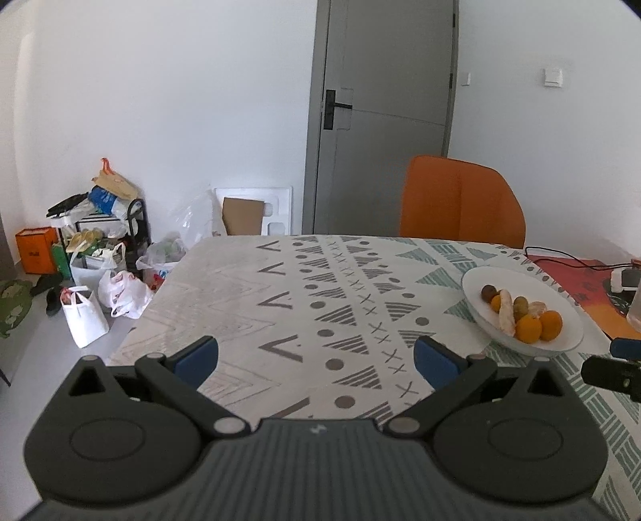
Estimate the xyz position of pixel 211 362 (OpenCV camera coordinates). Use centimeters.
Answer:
(-4.8, 4.2, 12.3)

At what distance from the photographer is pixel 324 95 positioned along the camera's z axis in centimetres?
143.5

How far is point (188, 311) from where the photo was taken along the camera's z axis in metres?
0.332

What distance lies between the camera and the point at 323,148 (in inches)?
62.20

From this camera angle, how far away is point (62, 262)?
4.635 ft

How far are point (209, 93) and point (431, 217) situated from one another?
53.51 inches

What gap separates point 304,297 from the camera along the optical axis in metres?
0.376

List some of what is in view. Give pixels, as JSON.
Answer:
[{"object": "clear cup", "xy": [635, 311]}]

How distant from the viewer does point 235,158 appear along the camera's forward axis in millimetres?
1557

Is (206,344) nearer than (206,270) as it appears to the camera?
Yes

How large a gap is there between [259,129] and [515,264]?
1.438m

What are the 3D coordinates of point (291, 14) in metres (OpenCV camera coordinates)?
(-0.148, -1.389, 1.187)

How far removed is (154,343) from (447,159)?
2.943 feet

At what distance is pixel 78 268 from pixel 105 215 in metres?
0.352

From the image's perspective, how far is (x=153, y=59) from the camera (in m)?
1.195

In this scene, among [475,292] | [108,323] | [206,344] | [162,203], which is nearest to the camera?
[206,344]

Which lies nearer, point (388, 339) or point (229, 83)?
point (388, 339)

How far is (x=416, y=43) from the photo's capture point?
131.0cm
